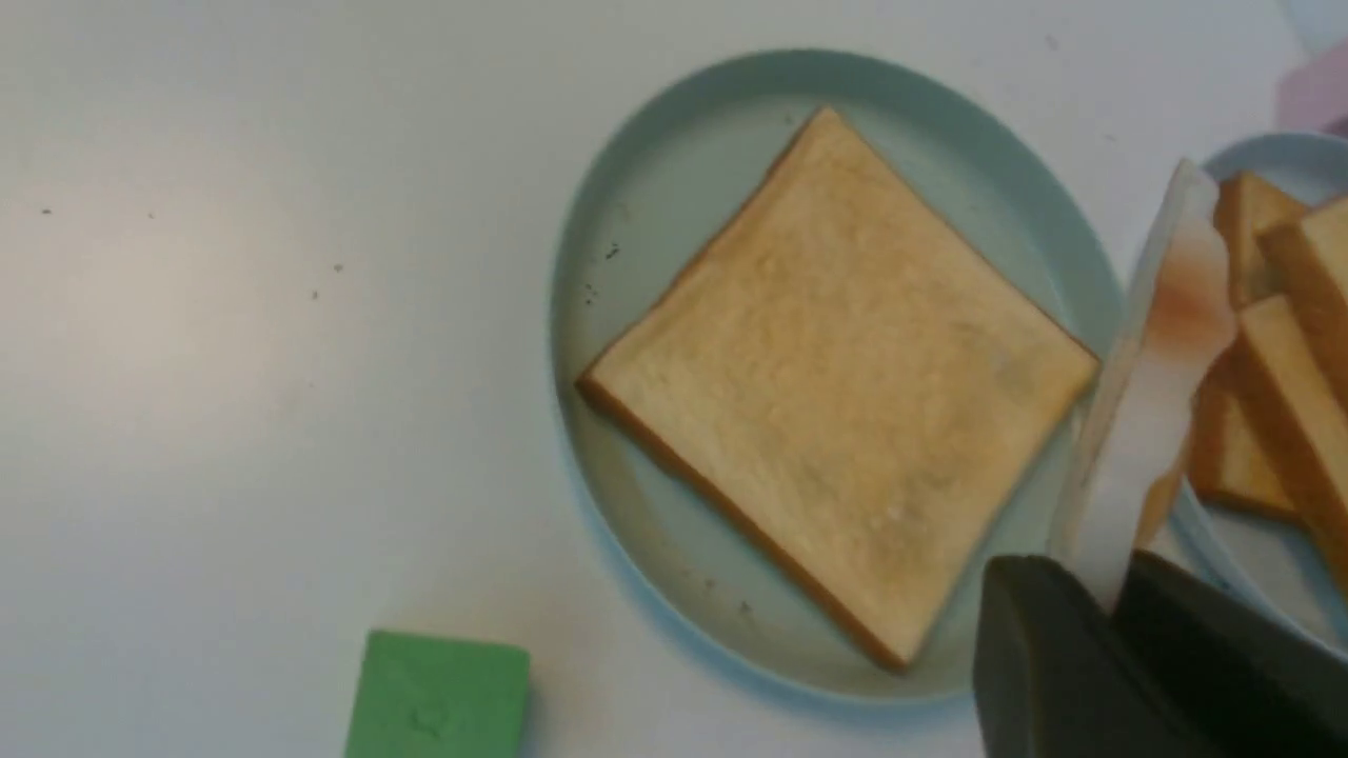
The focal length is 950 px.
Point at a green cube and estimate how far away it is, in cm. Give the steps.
Position in the image: (442, 693)
Endpoints: (357, 693), (524, 713)
Size in the image = √((524 − 357)² + (713 − 693)²) = 168 px
Real size ≈ 3.4 cm
Depth = focal length × real size ÷ size in the image = 950 × 3.4 ÷ 168 = 19.2 cm
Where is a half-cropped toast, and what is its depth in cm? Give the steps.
Position in the image: (845, 380)
Endpoints: (704, 249), (995, 512)
Size in the image = √((995 − 704)² + (512 − 249)²) = 392 px
Real size ≈ 11.0 cm
Depth = focal length × real size ÷ size in the image = 950 × 11.0 ÷ 392 = 26.7 cm
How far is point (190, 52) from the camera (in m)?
0.254
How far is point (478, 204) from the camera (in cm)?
26.8
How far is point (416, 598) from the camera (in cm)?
23.6
